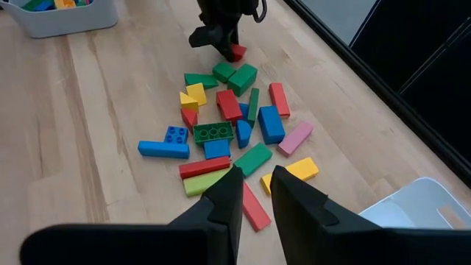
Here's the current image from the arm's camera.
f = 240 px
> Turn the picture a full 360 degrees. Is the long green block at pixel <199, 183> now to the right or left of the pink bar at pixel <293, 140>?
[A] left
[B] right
[A] left
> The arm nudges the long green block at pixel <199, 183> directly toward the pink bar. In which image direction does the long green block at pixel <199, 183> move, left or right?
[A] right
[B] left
[A] right
